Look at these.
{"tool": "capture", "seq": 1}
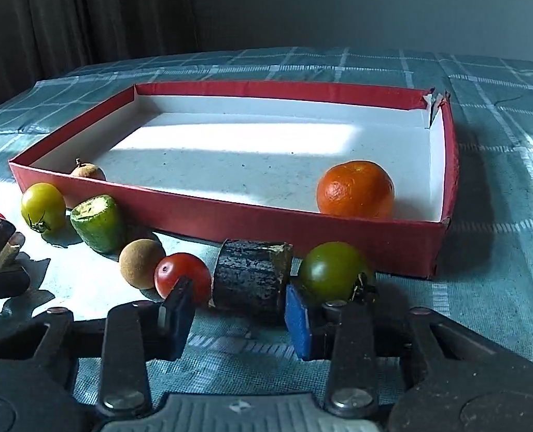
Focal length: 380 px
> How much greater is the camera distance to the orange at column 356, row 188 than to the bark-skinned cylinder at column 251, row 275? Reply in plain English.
The extra depth of the orange at column 356, row 188 over the bark-skinned cylinder at column 251, row 275 is 0.058 m.
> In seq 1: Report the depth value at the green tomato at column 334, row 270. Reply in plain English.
The camera sees the green tomato at column 334, row 270 at a depth of 0.153 m.
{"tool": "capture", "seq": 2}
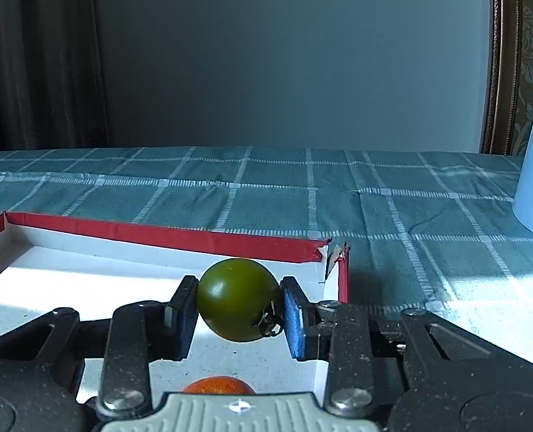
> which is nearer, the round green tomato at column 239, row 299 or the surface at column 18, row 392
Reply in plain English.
The round green tomato at column 239, row 299 and the surface at column 18, row 392 differ in depth, and the closer of them is the surface at column 18, row 392.
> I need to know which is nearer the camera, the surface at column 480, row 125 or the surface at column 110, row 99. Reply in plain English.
Looking at the surface at column 480, row 125 and the surface at column 110, row 99, what sits nearer the lens is the surface at column 480, row 125.
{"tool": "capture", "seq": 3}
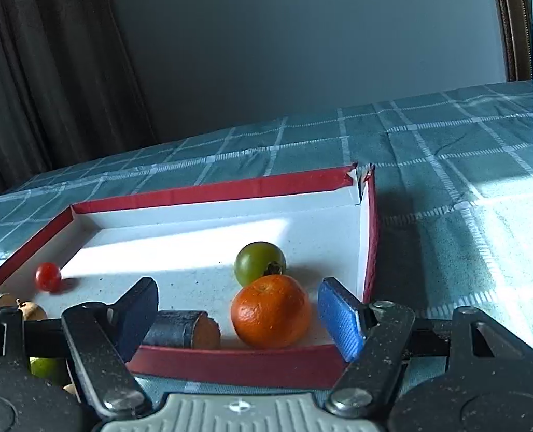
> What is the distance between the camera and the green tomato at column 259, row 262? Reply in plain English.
The green tomato at column 259, row 262 sits 0.241 m from the camera.
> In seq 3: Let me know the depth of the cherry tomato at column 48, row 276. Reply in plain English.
The cherry tomato at column 48, row 276 sits 0.299 m from the camera.
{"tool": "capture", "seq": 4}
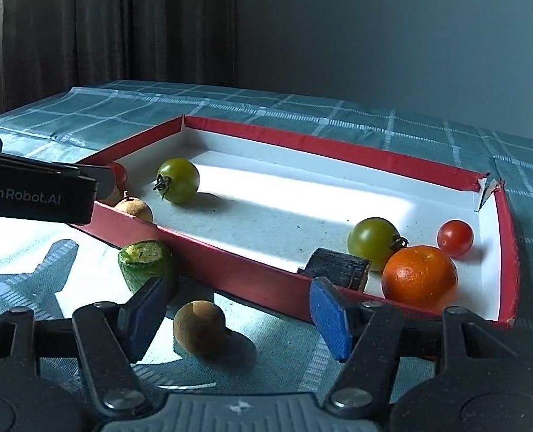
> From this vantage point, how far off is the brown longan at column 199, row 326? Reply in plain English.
The z-distance from the camera to the brown longan at column 199, row 326 is 0.171 m.
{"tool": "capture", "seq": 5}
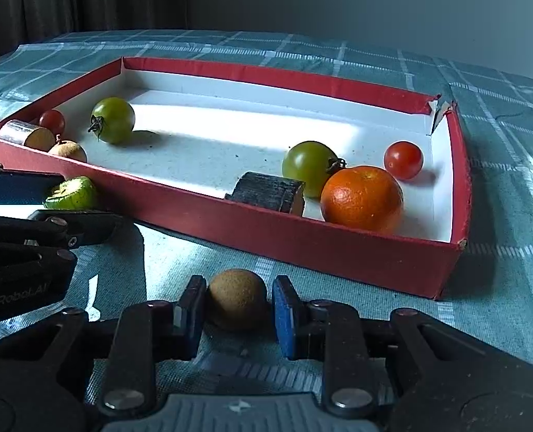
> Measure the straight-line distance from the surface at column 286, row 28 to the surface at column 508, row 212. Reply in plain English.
Going straight from the surface at column 286, row 28 to the surface at column 508, row 212 covers 1.087 m.
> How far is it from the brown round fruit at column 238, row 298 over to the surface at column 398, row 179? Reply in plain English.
The vector from the brown round fruit at column 238, row 298 to the surface at column 398, row 179 has a length of 0.160 m.
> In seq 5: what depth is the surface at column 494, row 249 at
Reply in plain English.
The surface at column 494, row 249 is at a depth of 0.198 m.
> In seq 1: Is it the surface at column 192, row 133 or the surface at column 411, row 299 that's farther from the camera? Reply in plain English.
Given the surface at column 192, row 133 and the surface at column 411, row 299, the farther one from the lens is the surface at column 192, row 133.
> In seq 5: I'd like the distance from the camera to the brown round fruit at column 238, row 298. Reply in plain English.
The z-distance from the camera to the brown round fruit at column 238, row 298 is 0.132 m.
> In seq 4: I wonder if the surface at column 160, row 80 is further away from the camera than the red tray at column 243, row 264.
Yep.
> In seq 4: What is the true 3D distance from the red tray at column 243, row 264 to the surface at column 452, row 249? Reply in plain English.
A straight line from the red tray at column 243, row 264 to the surface at column 452, row 249 would be 0.148 m long.
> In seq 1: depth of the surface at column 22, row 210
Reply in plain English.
Seen from the camera, the surface at column 22, row 210 lies at a depth of 0.224 m.
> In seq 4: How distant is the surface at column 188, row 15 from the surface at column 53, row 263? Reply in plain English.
Going straight from the surface at column 53, row 263 to the surface at column 188, row 15 covers 1.160 m.
